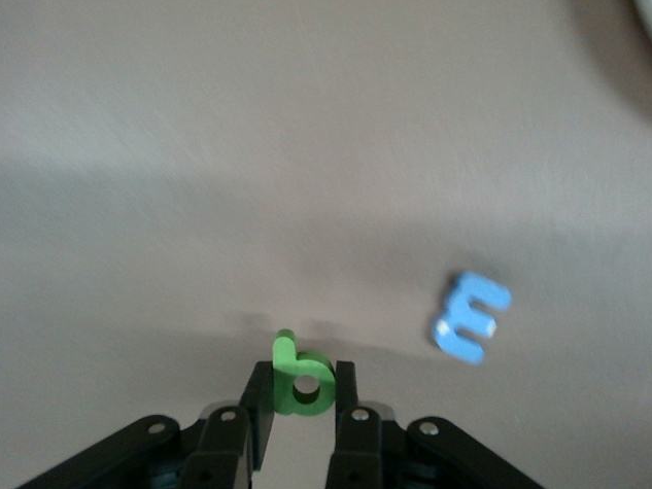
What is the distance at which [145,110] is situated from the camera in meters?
0.172

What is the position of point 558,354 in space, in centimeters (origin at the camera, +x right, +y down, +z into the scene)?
(10.9, 5.2, 18.4)

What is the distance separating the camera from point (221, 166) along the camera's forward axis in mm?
174

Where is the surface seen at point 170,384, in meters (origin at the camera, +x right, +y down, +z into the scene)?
(-0.072, 0.065, 0.184)

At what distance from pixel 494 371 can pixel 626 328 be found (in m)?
0.064

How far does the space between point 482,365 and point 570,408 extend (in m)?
0.048

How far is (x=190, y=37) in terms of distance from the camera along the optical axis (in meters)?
0.169

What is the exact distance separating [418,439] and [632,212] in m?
0.151

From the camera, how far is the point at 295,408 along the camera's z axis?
0.496ft

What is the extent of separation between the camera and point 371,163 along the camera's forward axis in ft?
0.573

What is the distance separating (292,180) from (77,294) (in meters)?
0.109

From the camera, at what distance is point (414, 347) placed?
0.601 ft

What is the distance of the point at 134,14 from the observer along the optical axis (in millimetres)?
168

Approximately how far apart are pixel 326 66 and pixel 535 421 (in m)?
0.190

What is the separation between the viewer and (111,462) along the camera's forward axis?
95 mm

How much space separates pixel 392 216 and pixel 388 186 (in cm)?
1.3

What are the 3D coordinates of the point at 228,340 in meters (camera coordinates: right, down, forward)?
(-0.045, 0.044, 0.182)

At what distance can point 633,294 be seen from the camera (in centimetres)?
18.2
